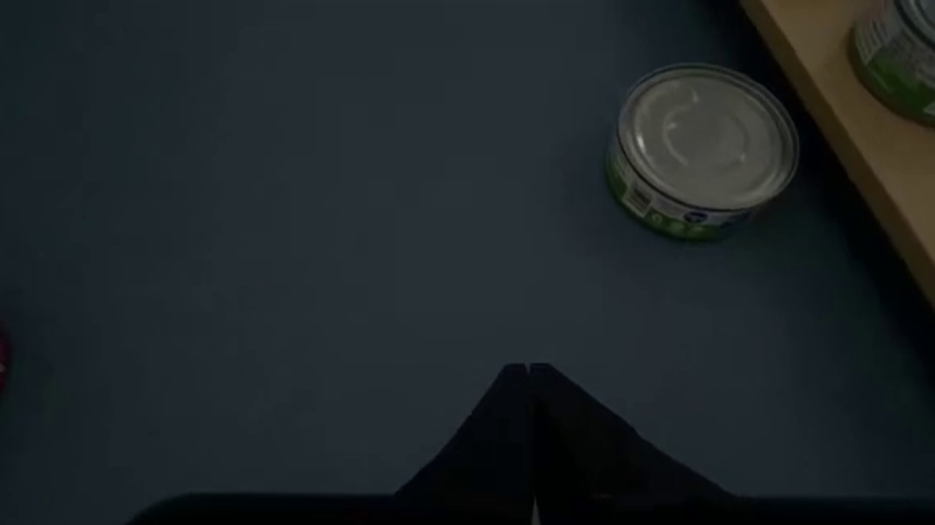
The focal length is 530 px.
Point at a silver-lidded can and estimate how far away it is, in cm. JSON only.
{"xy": [704, 149], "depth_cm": 24.4}
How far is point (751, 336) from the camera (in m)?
0.25
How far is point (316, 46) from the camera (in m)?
0.32
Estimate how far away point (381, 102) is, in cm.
29.9
